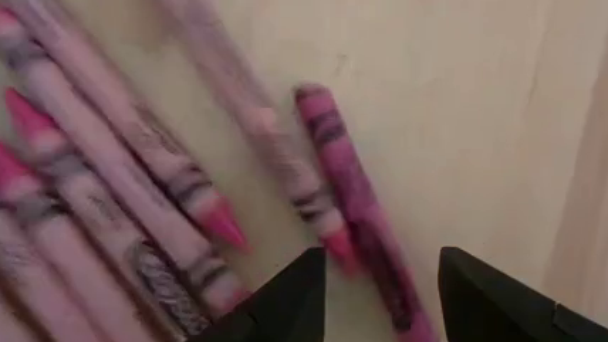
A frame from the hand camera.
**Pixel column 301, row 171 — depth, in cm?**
About 11 cm.

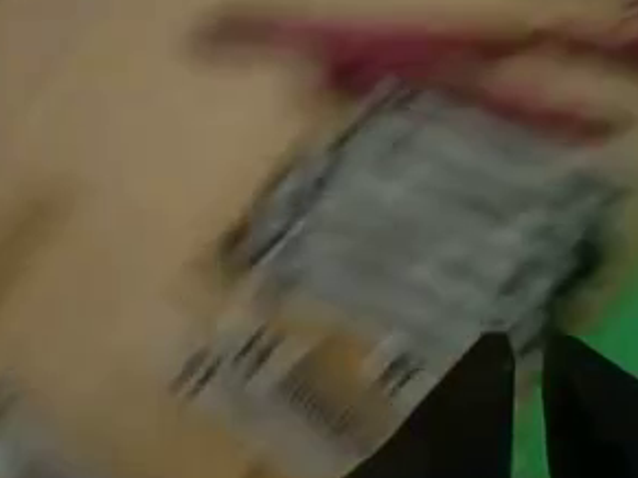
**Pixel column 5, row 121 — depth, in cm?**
About 19 cm.

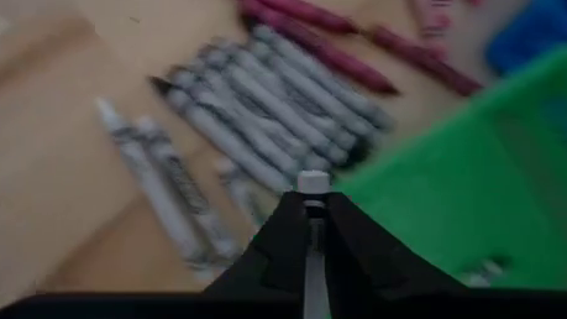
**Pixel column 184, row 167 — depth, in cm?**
About 17 cm.

